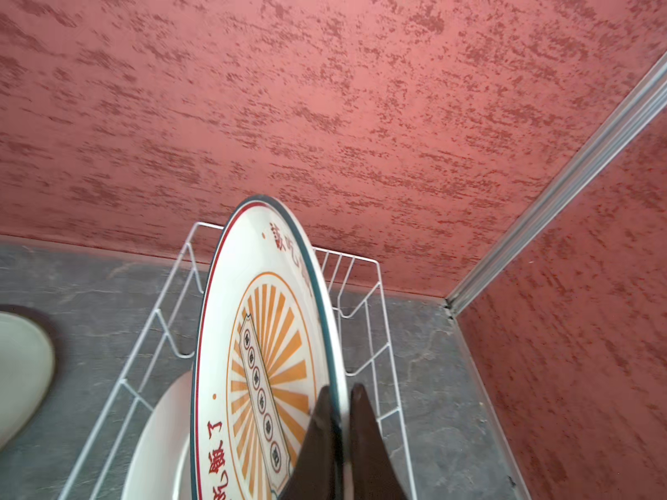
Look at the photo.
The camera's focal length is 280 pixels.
Query: is the surface at (x=401, y=131) nearer to camera compared to the orange sunburst plate at (x=263, y=346)
Result: no
Query: Depth-wise, the surface at (x=407, y=384) or the surface at (x=133, y=67): which comes first?
Result: the surface at (x=133, y=67)
Query: Please report the distance between the lens and the surface at (x=430, y=268).
Result: 65.2 cm
Query: depth from camera for the surface at (x=553, y=179)
Result: 51.1 cm
Query: Does the surface at (x=640, y=361) lie farther from the camera than the surface at (x=571, y=416)?
Result: no
